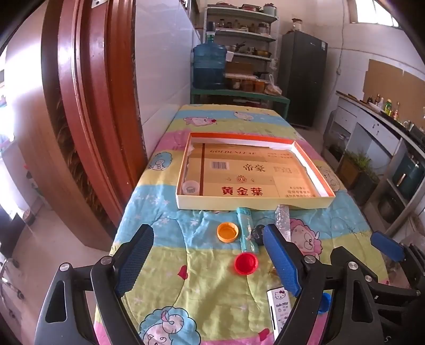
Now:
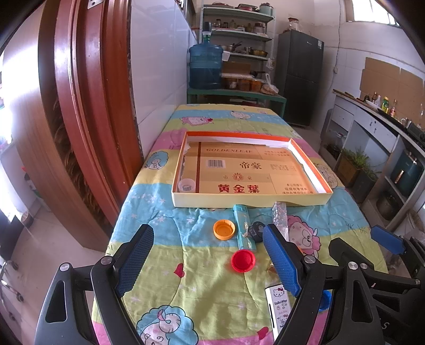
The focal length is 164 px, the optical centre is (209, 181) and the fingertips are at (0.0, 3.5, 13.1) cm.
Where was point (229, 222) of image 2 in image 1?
[232, 225]
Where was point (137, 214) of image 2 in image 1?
[141, 216]
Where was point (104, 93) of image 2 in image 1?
[108, 93]
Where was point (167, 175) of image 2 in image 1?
[171, 176]
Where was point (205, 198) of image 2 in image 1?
[209, 200]
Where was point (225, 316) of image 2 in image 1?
[228, 317]
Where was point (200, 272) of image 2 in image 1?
[204, 274]
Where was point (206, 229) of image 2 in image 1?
[210, 231]
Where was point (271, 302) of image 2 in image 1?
[272, 304]
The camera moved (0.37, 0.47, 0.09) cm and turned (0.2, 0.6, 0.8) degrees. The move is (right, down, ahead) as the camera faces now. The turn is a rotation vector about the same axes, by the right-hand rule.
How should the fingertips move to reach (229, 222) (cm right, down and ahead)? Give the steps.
Same point in image 1: (232, 225)
Lens distortion: small
Without the rotation = (232, 225) rotated by (-0.2, -0.6, -0.8) degrees = (231, 225)
Parallax in y = 225 - 222 = 3 px, too small to triangulate
Depth ≈ 23.5 cm
Right of the camera = (x - centre x) × depth / focal length = (229 - 209) × 23.5 / 164 = 2.9 cm
Down from the camera = (y - centre y) × depth / focal length = (222 - 181) × 23.5 / 164 = 5.9 cm
Offset = (right, down, depth) - fingertips = (2.9, 5.9, 23.5) - (0.0, 3.5, 13.1) = (2.9, 2.4, 10.4) cm
Between the fingers? no
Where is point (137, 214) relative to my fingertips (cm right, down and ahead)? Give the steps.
Same point in image 1: (141, 216)
Lens distortion: small
Without the rotation = (141, 216) rotated by (-0.2, -0.6, -0.8) degrees = (139, 218)
Parallax in y = 218 - 214 = 4 px, too small to triangulate
Depth ≈ 24.5 cm
Right of the camera ≈ -11.7 cm
Down from the camera ≈ 5.4 cm
Offset = (right, down, depth) - fingertips = (-11.7, 5.4, 24.5) - (0.0, 3.5, 13.1) = (-11.7, 1.9, 11.4) cm
Between the fingers? no
